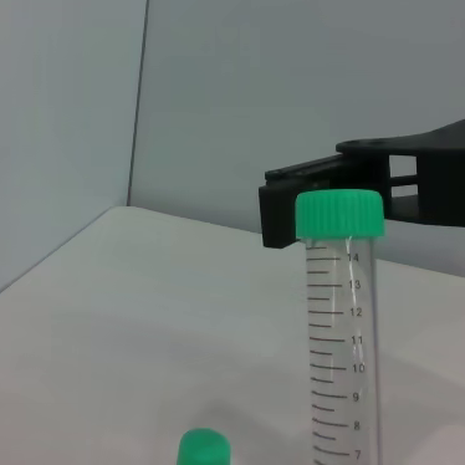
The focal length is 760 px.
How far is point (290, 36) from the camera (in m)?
0.788
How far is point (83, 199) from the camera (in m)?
0.770
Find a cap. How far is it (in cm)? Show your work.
Pixel: (202, 446)
Edges: (179, 446), (229, 446)
Apparent size = 229 - 179 = 50 px
Physical size ≈ 1.9 cm
Distance = focal length * physical size / apparent size = 760 * 1.9 / 50 = 28.9 cm
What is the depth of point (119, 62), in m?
0.784
